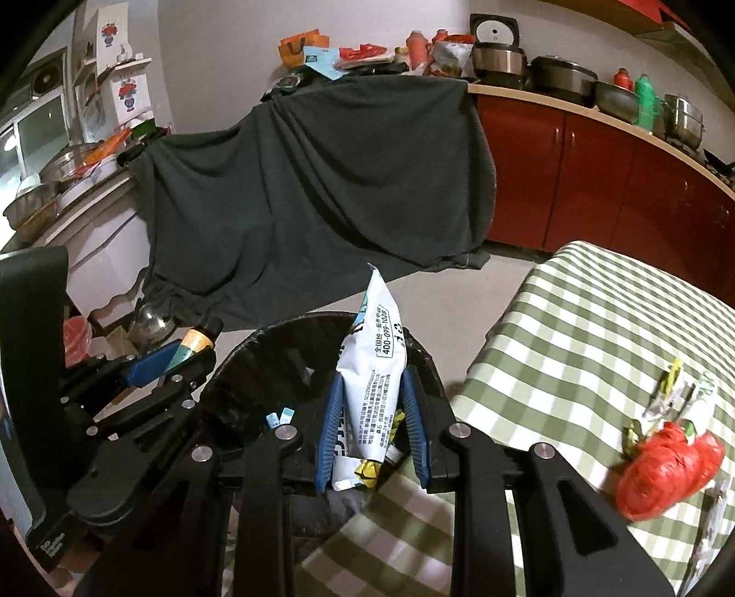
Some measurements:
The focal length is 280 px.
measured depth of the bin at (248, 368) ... 282 millimeters
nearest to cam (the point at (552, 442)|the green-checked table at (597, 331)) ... the point at (552, 442)
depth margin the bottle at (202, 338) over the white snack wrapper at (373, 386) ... 54 millimeters
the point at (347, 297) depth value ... 1132 millimeters
